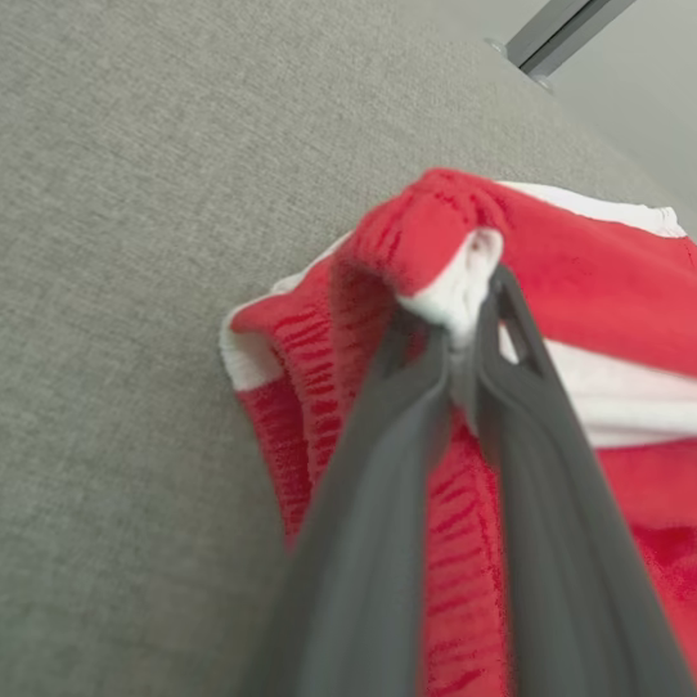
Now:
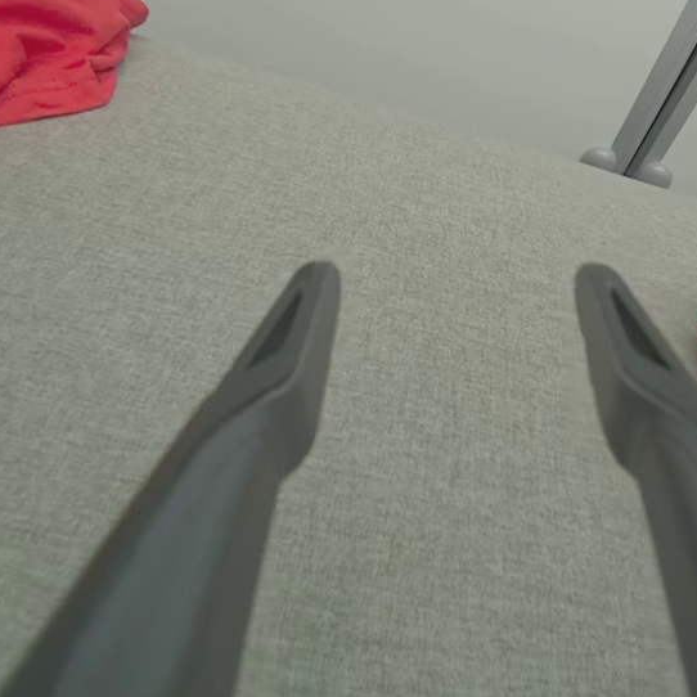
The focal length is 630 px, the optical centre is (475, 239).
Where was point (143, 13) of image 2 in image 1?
out of view
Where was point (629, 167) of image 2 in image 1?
[517, 71]
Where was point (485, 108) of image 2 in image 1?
out of view
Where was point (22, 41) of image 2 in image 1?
out of view
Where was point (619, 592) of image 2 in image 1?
hidden
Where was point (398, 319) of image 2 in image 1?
[226, 109]
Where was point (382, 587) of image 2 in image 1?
[117, 399]
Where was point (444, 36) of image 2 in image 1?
out of view
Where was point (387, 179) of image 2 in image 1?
out of view
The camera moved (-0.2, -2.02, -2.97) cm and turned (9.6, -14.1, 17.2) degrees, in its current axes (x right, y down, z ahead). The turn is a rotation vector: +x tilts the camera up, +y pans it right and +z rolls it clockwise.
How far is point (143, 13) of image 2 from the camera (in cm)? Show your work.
Same point in image 1: out of view, so can't triangulate
Estimated depth ≈ 38.9 cm
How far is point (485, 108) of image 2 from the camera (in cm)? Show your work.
Same point in image 1: out of view, so can't triangulate
Estimated depth ≈ 68.4 cm
